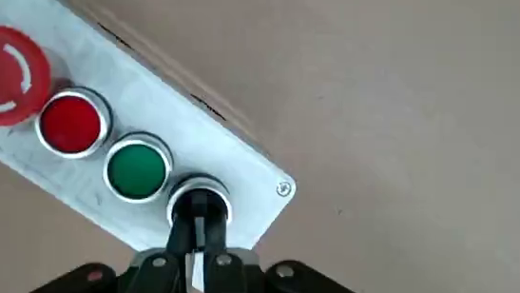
- The distance from the gripper fingertips to the green button is what? Use a full sentence.
- The gap from the gripper tips to the green button is around 3.8 centimeters.
